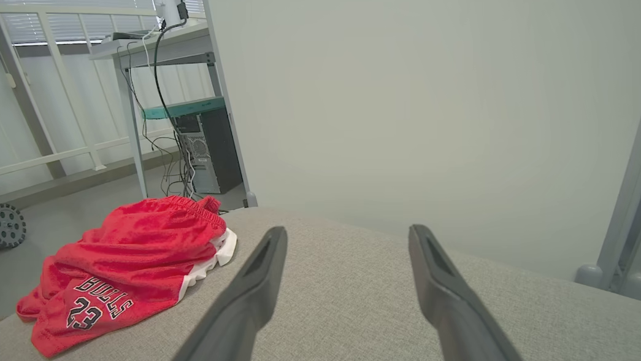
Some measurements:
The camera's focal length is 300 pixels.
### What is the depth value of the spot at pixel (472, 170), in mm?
Roughly 593mm.

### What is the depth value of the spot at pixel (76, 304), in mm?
Roughly 318mm.

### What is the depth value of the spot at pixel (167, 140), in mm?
Roughly 2566mm.

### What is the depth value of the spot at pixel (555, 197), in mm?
Roughly 512mm.

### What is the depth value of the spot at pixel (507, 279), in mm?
Roughly 326mm.

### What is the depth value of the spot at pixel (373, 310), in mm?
Roughly 294mm.

